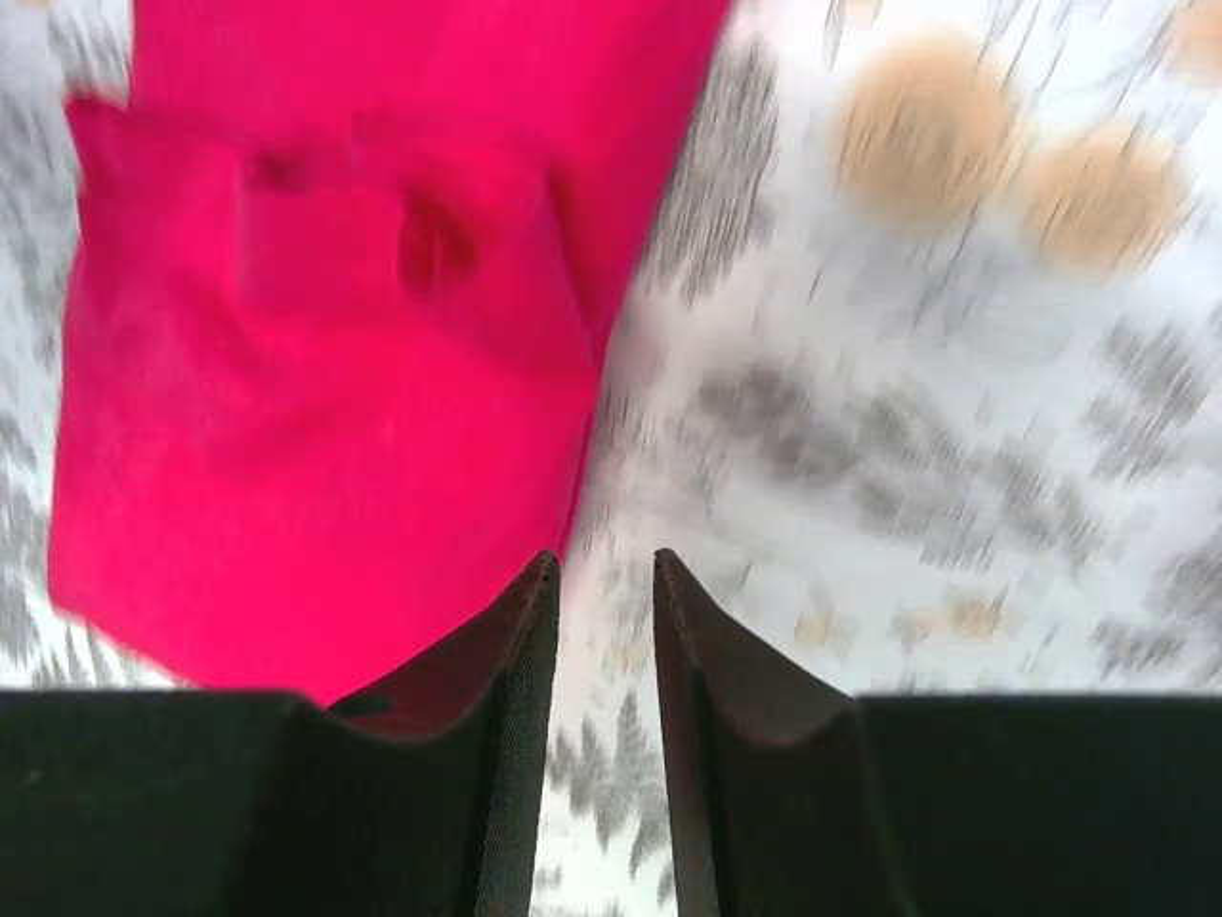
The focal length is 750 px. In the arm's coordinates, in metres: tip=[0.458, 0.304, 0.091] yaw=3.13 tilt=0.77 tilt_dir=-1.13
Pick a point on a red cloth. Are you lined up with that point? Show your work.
Red cloth: at (367, 218)
Where the gripper would land, going straight down: (705, 490)
Offset right in the image ~ -0.095 m
Offset up in the image ~ 0.076 m
Image right, in the arm's axes = (cos(yaw), sin(yaw)) = (cos(3.13), sin(3.13)) = (-1.000, 0.012)
Image up, in the arm's axes = (-sin(yaw), cos(yaw)) = (-0.012, -1.000)
Move = offset right * image right + offset up * image up = -0.095 * (-1.000, 0.012) + 0.076 * (-0.012, -1.000) = (0.094, -0.077) m
New position = tip + move = (0.458, 0.304) + (0.094, -0.077) = (0.552, 0.227) m
Distance to move = sqrt(0.094**2 + (-0.077)**2) = 0.122 m
Lined up (within 0.02 m)? 0.122 >= 0.02, so no
